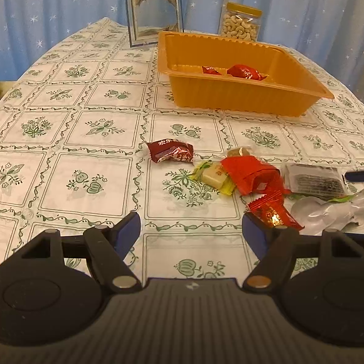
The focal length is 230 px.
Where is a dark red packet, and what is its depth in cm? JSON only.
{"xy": [170, 150], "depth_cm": 23.3}
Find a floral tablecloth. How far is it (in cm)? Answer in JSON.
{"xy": [74, 150], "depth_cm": 23.3}
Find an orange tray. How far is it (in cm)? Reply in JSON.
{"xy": [237, 101], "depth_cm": 31.8}
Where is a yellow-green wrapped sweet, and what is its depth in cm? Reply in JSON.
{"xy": [213, 177], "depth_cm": 22.0}
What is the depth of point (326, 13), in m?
0.740
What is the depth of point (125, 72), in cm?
38.8
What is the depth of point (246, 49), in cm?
43.0
